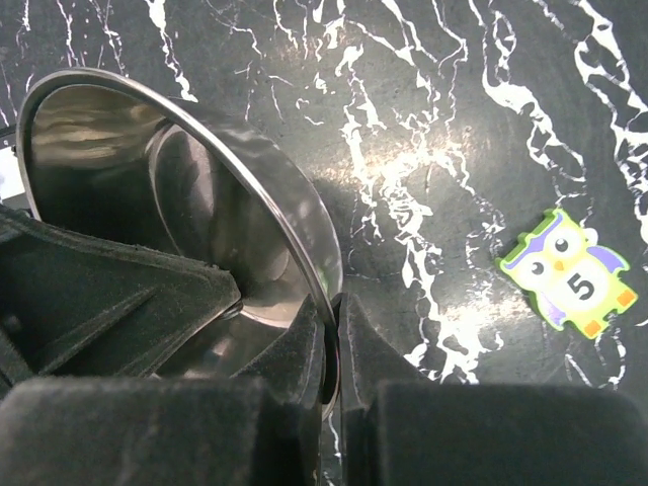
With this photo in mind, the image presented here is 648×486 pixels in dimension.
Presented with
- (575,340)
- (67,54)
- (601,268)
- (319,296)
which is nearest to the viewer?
(319,296)

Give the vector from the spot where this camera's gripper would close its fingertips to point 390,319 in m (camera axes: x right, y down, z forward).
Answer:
(0.040, 0.028, 0.136)

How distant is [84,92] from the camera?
13.3cm

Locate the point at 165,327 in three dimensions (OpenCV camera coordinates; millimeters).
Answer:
(-58, 31, 163)

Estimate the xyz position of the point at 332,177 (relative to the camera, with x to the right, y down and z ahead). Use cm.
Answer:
(0.6, -4.2, 28.6)

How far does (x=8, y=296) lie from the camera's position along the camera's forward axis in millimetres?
125

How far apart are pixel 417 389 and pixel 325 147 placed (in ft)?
0.863

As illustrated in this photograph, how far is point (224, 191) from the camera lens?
6.92 inches

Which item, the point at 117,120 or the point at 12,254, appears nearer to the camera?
the point at 12,254

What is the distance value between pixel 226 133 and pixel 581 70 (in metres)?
0.238

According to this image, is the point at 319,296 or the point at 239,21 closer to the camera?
the point at 319,296

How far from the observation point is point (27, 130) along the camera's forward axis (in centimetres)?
14.5

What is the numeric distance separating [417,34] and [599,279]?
0.183 meters

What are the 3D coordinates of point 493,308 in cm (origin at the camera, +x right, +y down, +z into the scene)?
(10.8, 4.1, 27.3)

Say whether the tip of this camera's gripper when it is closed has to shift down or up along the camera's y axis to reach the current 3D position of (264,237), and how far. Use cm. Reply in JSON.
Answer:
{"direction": "up", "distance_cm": 2.4}

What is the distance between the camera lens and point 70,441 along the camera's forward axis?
0.102 feet

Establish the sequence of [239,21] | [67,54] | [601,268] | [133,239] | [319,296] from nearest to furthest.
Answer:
1. [319,296]
2. [133,239]
3. [601,268]
4. [239,21]
5. [67,54]

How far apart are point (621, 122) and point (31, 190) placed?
0.304m

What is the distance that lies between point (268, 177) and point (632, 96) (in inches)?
9.77

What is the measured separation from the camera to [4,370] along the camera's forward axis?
11.5cm

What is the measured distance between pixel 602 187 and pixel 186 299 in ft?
0.803

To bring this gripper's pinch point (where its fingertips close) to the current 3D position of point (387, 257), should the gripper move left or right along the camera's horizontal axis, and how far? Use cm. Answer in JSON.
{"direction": "right", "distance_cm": 3.8}

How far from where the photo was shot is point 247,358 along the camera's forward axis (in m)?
0.191

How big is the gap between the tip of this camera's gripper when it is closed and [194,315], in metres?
0.059

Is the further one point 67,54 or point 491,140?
point 67,54

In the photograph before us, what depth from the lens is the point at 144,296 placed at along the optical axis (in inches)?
6.11

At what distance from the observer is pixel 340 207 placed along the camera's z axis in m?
0.286
